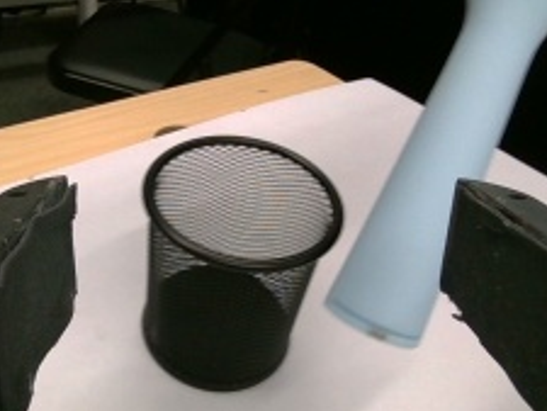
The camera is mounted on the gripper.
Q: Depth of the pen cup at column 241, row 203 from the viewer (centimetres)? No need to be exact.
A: 29 centimetres.
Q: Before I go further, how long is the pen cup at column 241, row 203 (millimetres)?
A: 127 millimetres.
